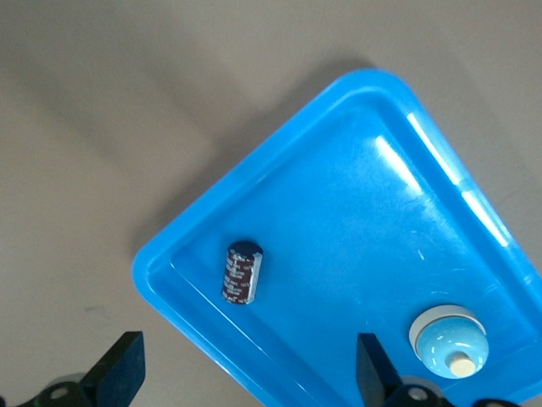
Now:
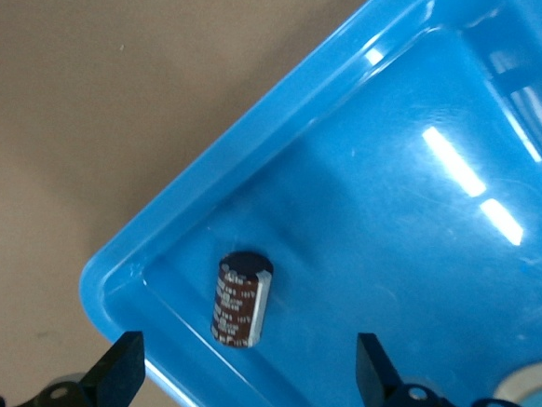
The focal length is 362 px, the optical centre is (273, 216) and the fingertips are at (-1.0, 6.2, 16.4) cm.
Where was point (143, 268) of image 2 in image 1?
[172, 256]
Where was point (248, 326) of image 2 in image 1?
[247, 289]
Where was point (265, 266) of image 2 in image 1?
[258, 250]
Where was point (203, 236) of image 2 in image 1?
[215, 232]
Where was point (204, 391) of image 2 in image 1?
[216, 339]
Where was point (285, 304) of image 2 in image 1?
[271, 276]
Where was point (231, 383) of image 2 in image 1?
[234, 333]
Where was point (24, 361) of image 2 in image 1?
[73, 331]
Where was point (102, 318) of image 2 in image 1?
[147, 290]
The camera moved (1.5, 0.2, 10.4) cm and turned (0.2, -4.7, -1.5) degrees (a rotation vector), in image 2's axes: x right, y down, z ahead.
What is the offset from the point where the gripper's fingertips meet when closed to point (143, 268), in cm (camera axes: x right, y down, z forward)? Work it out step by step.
In image 1: (172, 256)
Lens distortion: small
Corrected for the turn = (172, 256) rotated by (-0.2, 4.7, 1.5) degrees = (202, 254)
Shift in x = 202 − 143 = 59 px
Pixels from centre = 202 − 273 = -71 px
Depth = (focal length × move right − pixels from centre × move ahead) ÷ shift = (362 × 1.5 − (-71) × 10.4) ÷ 59 = (543 − (-738.4)) ÷ 59 = 1281.4 ÷ 59 = 21.7 cm
Right of the camera = (x − centre x) × depth ÷ focal length = (143 − 273) × 21.7 ÷ 362 = -7.8 cm
Down from the camera = (y − centre y) × depth ÷ focal length = (268 − 216) × 21.7 ÷ 362 = 3.1 cm
Offset = (right, down, depth) − fingertips = (-7.8, 3.1, 21.7) − (-1.0, 6.2, 16.4) = (-6.8, -3.1, 5.3) cm
Between the fingers? no
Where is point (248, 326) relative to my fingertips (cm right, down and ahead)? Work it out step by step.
In image 1: (247, 289)
Lens distortion: small
Corrected for the turn = (247, 289) rotated by (-0.2, 4.7, 1.5) degrees = (275, 290)
Shift in y = 290 − 326 = -36 px
Pixels from centre = 290 − 216 = 74 px
Depth = (focal length × move down − pixels from centre × move ahead) ÷ shift = (362 × 0.2 − 74 × 10.4) ÷ (-36) = (72.4 − 769.6) ÷ (-36) = -697.2 ÷ (-36) = 19.4 cm
Right of the camera = (x − centre x) × depth ÷ focal length = (248 − 273) × 19.4 ÷ 362 = -1.3 cm
Down from the camera = (y − centre y) × depth ÷ focal length = (326 − 216) × 19.4 ÷ 362 = 5.9 cm
Offset = (right, down, depth) − fingertips = (-1.3, 5.9, 19.4) − (-1.0, 6.2, 16.4) = (-0.3, -0.3, 3.0) cm
Between the fingers? no
